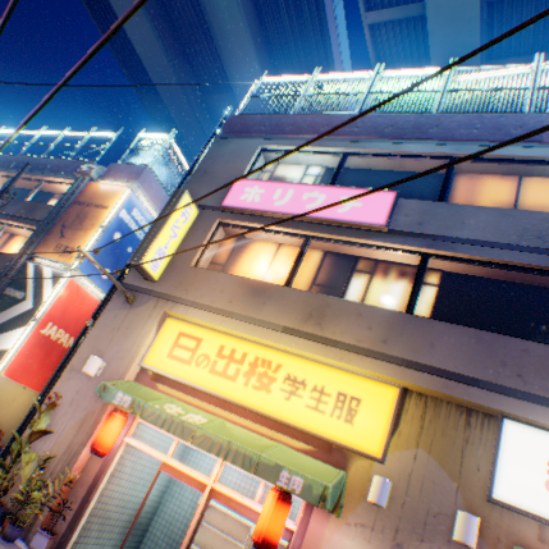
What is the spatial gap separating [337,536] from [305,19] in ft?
84.5

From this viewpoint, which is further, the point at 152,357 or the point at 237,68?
the point at 237,68

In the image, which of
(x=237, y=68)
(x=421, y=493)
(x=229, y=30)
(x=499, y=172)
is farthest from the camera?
(x=237, y=68)

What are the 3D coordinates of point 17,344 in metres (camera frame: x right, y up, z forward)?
(-9.41, -2.56, 14.32)

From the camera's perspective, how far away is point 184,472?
808 cm

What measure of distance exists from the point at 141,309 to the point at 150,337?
0.91 metres

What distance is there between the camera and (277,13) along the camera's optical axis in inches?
950

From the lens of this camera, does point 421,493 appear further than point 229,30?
No

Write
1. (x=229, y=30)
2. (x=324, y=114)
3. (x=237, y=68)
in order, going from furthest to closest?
(x=237, y=68) → (x=229, y=30) → (x=324, y=114)

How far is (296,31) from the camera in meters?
24.6

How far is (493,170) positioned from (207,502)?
9879 mm

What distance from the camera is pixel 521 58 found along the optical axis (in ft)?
66.0

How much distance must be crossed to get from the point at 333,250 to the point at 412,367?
3.75m

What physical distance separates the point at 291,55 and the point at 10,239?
1992 centimetres

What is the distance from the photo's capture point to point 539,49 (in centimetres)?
1983

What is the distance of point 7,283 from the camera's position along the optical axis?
16209mm

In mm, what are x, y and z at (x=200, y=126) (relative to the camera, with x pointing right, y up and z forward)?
(-6018, 11838, 32147)

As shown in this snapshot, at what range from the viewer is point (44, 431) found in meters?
8.48

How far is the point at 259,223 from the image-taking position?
10851mm

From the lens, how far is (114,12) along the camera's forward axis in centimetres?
2801

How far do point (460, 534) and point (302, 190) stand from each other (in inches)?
310

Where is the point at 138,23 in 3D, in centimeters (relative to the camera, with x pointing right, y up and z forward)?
(-897, 1646, 2613)

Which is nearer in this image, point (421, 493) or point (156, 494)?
point (421, 493)
